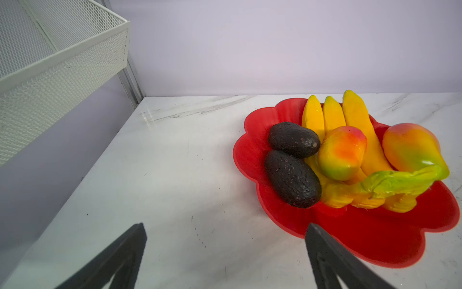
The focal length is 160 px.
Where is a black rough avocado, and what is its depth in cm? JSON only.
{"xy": [294, 180], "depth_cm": 19.7}
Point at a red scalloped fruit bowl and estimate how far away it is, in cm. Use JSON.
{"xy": [382, 235], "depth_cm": 15.8}
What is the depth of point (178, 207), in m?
0.234
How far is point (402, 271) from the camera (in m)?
0.173
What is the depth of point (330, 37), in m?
0.371
